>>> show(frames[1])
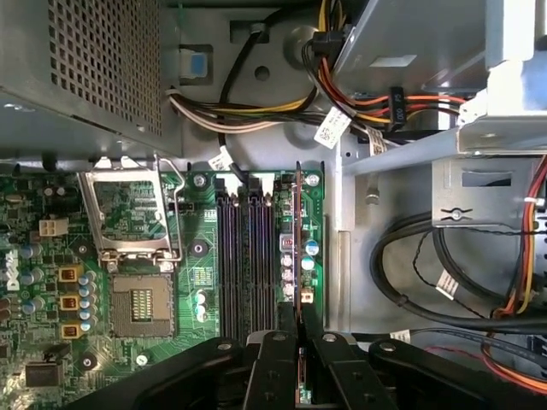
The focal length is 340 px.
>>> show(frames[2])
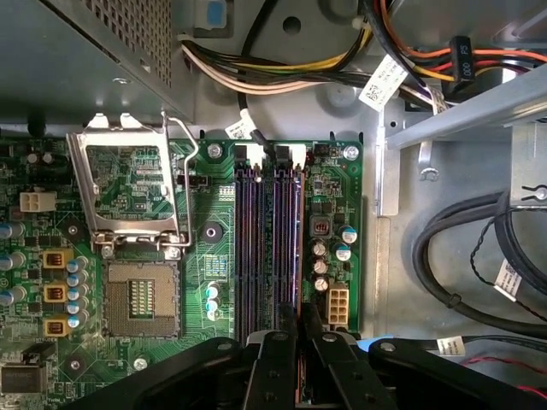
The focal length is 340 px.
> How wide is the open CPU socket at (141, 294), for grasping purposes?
~3.9 centimeters
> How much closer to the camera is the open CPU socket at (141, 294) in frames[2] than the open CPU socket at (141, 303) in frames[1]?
3.6 centimeters
